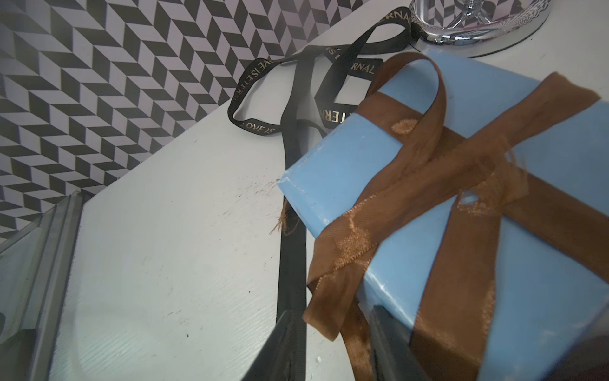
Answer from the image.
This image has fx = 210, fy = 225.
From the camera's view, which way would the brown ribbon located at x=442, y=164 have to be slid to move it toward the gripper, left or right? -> left
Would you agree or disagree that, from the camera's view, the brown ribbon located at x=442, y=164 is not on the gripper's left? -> agree
